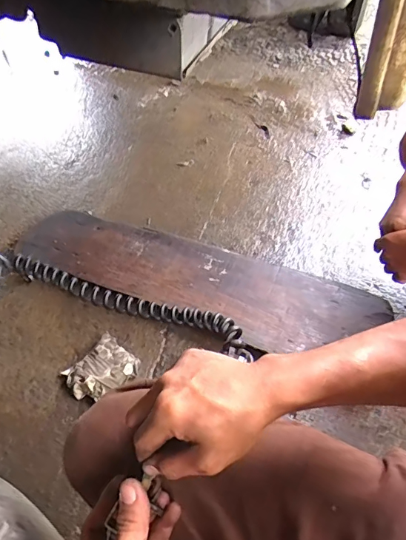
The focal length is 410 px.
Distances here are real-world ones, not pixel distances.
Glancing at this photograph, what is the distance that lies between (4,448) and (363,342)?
0.683m

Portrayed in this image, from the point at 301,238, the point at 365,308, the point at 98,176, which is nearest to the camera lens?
the point at 365,308

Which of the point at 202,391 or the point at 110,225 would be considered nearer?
the point at 202,391

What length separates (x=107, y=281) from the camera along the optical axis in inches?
39.71

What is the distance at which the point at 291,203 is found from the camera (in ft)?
4.506

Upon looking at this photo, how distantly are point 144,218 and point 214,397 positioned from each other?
38.64 inches

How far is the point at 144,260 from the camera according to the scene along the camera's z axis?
3.466 feet

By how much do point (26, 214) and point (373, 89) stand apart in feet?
4.005

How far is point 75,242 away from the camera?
1.097 meters

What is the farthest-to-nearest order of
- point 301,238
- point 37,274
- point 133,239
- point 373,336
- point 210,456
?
1. point 301,238
2. point 133,239
3. point 37,274
4. point 373,336
5. point 210,456

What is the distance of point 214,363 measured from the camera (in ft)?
1.143

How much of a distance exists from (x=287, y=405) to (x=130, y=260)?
0.786 meters

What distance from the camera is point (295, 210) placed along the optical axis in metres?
1.328

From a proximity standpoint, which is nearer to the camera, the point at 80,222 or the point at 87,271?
the point at 87,271

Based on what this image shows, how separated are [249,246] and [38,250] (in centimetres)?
57.5

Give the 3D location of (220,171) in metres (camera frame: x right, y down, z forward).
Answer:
(0.063, -0.357, 1.492)

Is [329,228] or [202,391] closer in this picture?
[202,391]

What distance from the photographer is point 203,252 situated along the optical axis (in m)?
1.088

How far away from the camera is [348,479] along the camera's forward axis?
1.250 feet

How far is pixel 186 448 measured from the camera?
32.5 centimetres

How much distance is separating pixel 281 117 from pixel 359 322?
1.267 metres

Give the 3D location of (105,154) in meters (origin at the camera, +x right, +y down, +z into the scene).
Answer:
(-0.360, -0.428, 1.526)

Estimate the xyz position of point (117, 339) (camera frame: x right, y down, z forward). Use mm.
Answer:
(-190, 154, 919)
